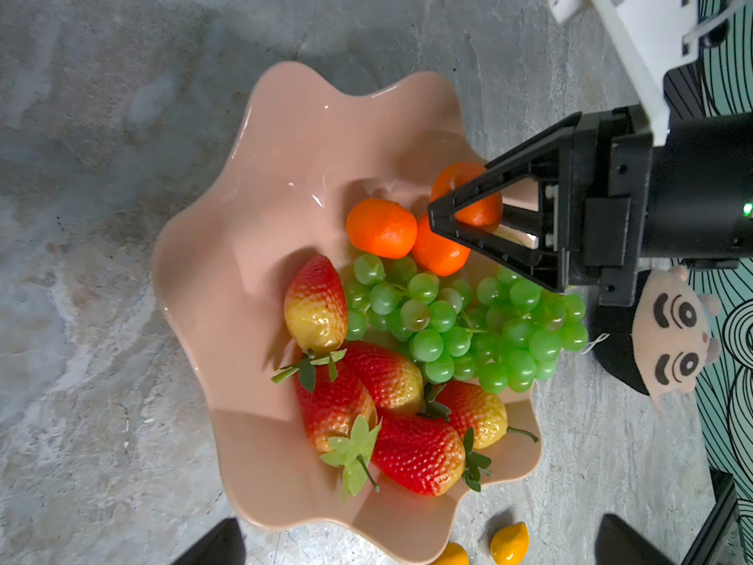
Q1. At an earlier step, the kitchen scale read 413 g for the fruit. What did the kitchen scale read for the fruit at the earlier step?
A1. The scale read 413 g.

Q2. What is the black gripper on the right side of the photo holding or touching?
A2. It has its jaws around a small round orange fruit.

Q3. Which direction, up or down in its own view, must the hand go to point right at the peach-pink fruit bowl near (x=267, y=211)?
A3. up

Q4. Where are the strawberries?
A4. In the pink bowl

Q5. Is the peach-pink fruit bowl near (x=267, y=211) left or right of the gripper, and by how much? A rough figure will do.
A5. 80 mm left

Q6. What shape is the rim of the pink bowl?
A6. The rim is wavy, with rounded lobes like a flower.

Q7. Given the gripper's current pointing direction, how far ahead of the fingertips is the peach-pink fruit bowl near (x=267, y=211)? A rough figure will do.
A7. 135 mm

